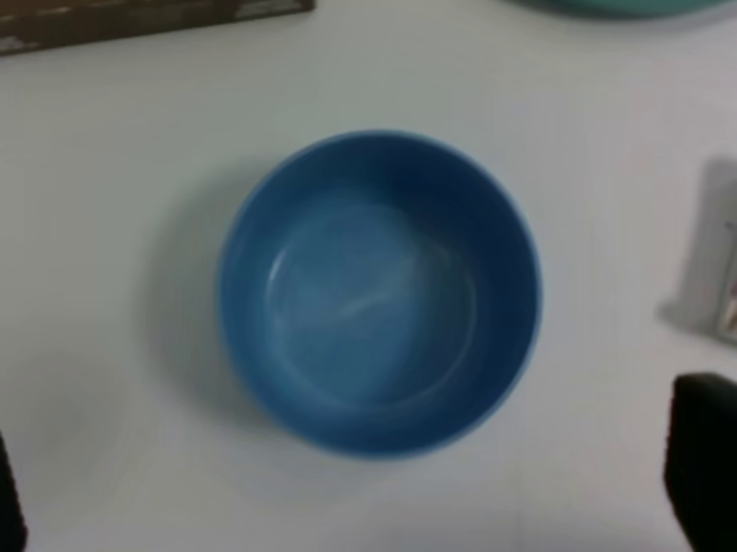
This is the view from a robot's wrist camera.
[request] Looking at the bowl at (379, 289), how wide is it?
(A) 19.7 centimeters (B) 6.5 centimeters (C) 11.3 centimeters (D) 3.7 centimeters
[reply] C
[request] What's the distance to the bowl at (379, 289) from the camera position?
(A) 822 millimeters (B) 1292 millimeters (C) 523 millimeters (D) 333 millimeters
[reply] D
